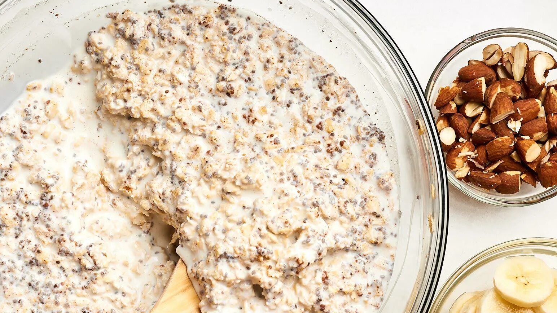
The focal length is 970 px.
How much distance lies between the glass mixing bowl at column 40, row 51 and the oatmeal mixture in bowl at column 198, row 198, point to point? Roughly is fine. Straight line: 0.13 m.
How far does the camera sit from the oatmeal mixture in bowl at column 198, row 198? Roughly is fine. I'd estimate 0.46 m.
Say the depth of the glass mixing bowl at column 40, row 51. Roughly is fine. Looks like 0.51 m.
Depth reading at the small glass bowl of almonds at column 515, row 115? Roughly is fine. Maybe 0.52 m.
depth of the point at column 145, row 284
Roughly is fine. Somewhere near 0.49 m.
